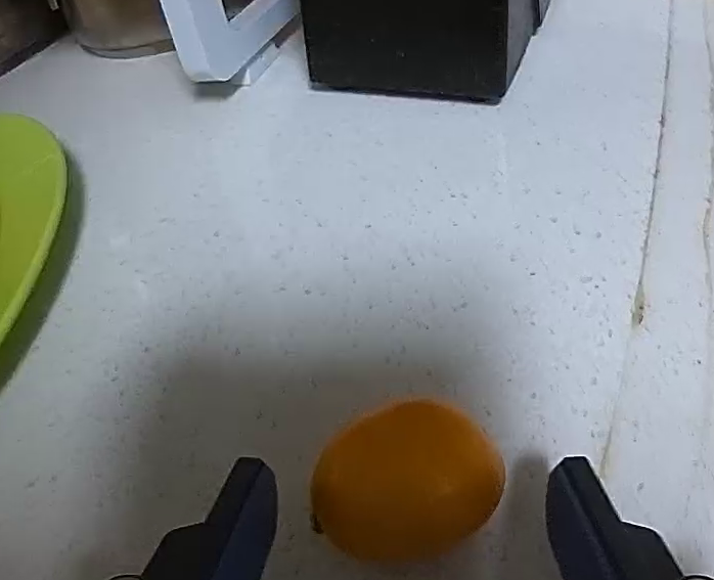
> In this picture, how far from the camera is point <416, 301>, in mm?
172 mm
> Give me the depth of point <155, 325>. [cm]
18.3 cm
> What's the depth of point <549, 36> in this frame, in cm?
26.2 cm
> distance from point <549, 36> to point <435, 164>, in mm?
108 mm
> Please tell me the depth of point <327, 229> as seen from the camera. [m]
0.197 m
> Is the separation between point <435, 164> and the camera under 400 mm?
Yes
